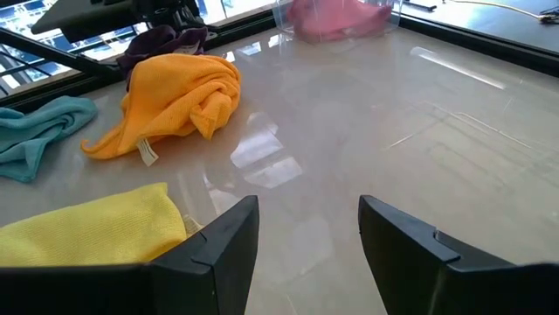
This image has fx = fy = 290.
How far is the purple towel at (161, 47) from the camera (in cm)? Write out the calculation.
Actual size ≈ 15.9 cm
Endpoints: (120, 68), (204, 27)
Apparent size = √((204 - 120)² + (68 - 27)²) = 93 px
Depth = focal length · actual size / apparent size = 290 · 15.9 / 93 = 49.6 cm
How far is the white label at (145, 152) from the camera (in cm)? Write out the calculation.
Actual size ≈ 3.0 cm
Endpoints: (138, 142), (153, 162)
Apparent size = √((153 - 138)² + (162 - 142)²) = 25 px
Depth = focal length · actual size / apparent size = 290 · 3.0 / 25 = 34.8 cm
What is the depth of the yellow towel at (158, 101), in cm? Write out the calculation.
Actual size ≈ 9.6 cm
Endpoints: (150, 58), (165, 135)
Apparent size = √((165 - 150)² + (135 - 58)²) = 78 px
Depth = focal length · actual size / apparent size = 290 · 9.6 / 78 = 35.7 cm
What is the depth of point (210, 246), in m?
0.067
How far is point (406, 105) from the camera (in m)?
0.334
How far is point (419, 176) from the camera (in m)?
0.255
